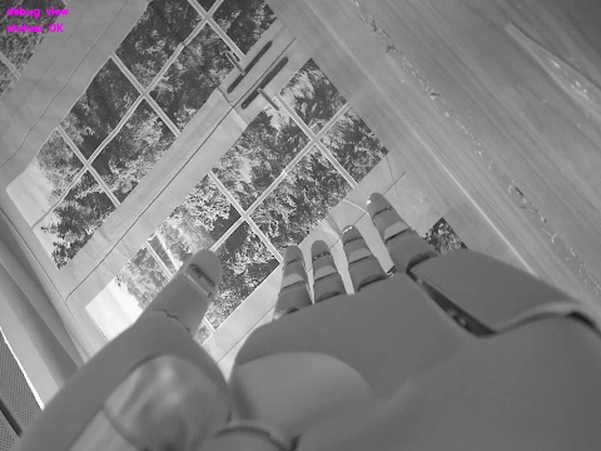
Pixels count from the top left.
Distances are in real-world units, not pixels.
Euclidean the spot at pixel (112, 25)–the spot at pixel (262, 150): 42.5 cm
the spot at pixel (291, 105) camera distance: 55.3 cm
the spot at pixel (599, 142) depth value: 14.0 cm
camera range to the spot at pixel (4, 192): 70.0 cm
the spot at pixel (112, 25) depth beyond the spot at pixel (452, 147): 35.4 cm
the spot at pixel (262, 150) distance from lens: 56.5 cm
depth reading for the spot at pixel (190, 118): 59.9 cm
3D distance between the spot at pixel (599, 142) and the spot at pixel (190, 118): 61.9 cm
